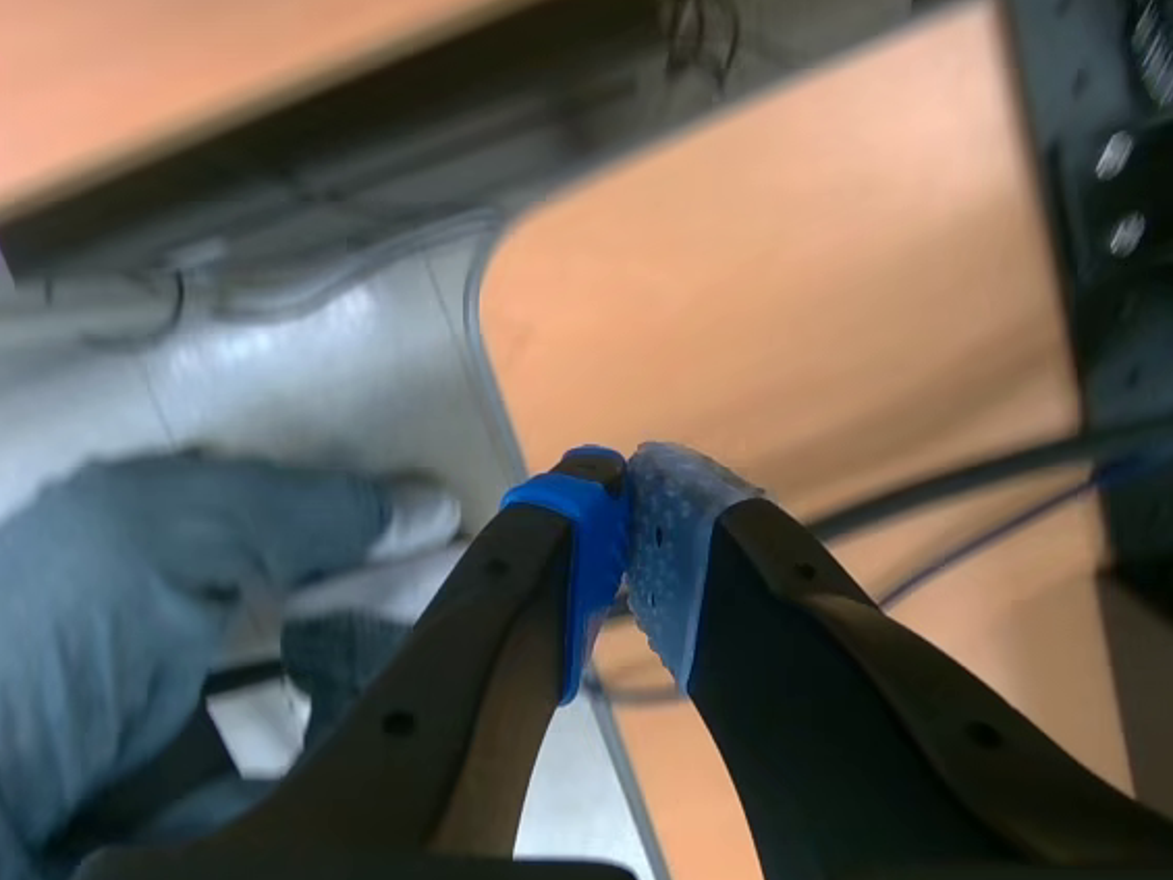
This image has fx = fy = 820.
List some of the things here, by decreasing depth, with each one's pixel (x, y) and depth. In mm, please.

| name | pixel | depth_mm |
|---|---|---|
| white shoe | [424, 515] | 1092 |
| grey cable | [347, 270] | 1083 |
| white shoe | [397, 592] | 1073 |

